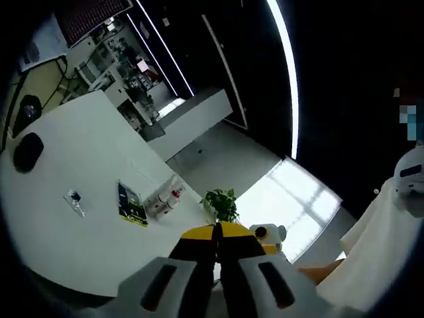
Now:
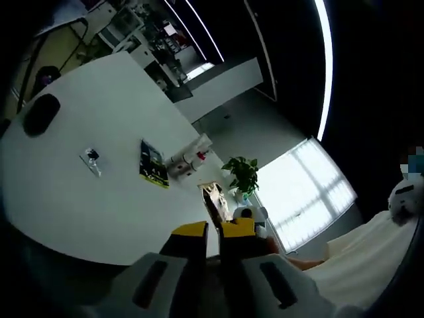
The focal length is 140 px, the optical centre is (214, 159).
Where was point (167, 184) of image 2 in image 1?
[146, 223]
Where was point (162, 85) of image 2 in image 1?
[136, 123]
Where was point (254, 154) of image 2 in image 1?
[230, 184]
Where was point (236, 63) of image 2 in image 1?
[205, 97]
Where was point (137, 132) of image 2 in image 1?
[114, 173]
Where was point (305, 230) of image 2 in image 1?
[297, 246]
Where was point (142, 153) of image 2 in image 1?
[119, 195]
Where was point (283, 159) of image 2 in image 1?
[261, 184]
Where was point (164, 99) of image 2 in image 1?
[138, 138]
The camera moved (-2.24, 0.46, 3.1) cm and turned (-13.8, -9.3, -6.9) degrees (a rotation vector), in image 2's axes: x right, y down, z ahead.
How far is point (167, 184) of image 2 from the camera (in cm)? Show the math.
Match in image 1: (146, 223)
Lens distortion: too large to triangulate
Depth by eye ≈ 43.6 cm
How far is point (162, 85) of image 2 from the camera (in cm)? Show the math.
Match in image 1: (136, 123)
Lens distortion: too large to triangulate
Depth by eye ≈ 254.6 cm
